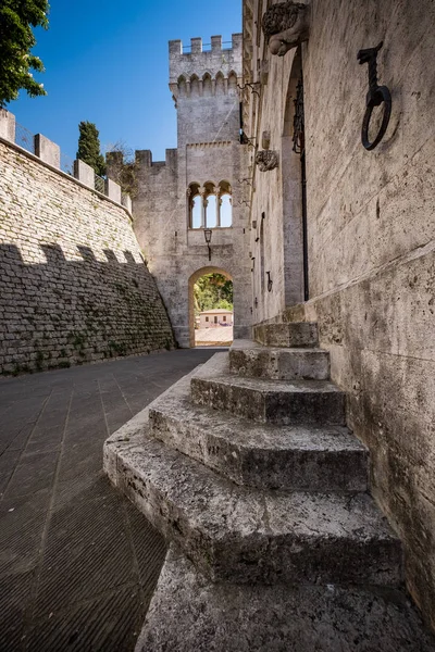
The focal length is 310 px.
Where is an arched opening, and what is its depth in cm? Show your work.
Position in the image: (295, 190)
Edge pixels: (295, 303), (299, 49)
Size in pixels = √((299 - 295)² + (303 - 49)²) = 254 px
Real size ≈ 275.7 cm
Distance = focal length · real size / size in pixels = 310 · 275.7 / 254 = 336.5 cm
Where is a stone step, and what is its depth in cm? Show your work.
Position in the image: (255, 522)
Edge pixels: (109, 474), (400, 569)
Size in pixels = √((400 - 109)² + (569 - 474)²) = 306 px
Real size ≈ 113.7 cm
Distance = focal length · real size / size in pixels = 310 · 113.7 / 306 = 115.2 cm
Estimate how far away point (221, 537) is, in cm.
111.7
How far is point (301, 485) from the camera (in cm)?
134.3
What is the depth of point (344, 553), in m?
1.10
